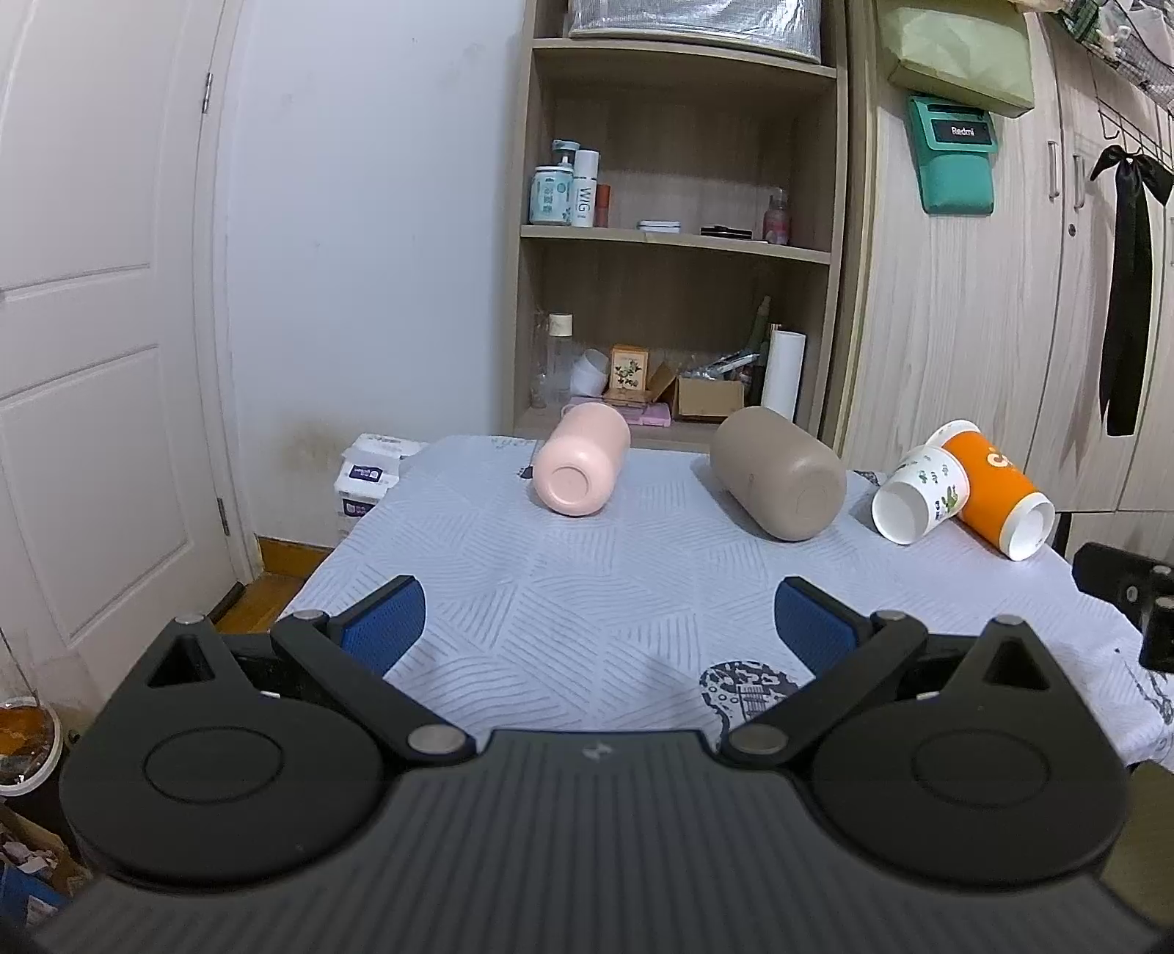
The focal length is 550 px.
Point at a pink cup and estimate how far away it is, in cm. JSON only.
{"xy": [577, 465], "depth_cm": 37.0}
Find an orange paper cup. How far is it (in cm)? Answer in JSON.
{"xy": [1004, 508], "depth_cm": 35.0}
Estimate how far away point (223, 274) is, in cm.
110.1
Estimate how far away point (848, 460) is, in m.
0.746
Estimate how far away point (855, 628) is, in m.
0.097
